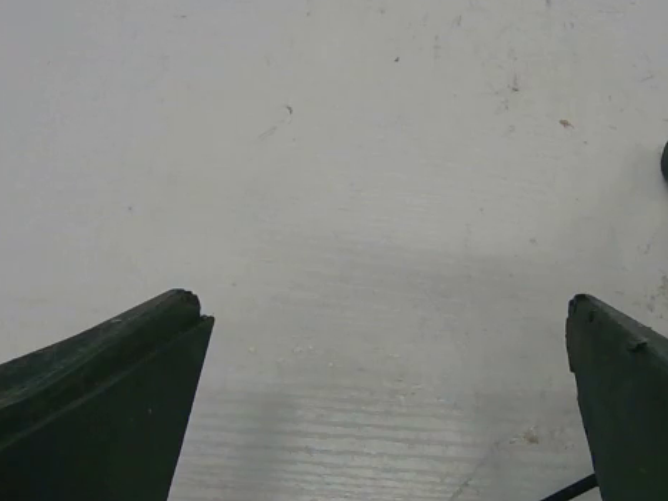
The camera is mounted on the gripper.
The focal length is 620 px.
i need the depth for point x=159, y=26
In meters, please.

About 0.285 m.

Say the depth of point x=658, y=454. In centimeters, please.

About 9.0 cm.

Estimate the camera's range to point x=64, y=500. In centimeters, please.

About 9.5 cm.

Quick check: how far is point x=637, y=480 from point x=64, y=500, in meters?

About 0.089 m.

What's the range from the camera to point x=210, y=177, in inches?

About 9.7 in.

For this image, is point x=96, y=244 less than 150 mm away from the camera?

No.

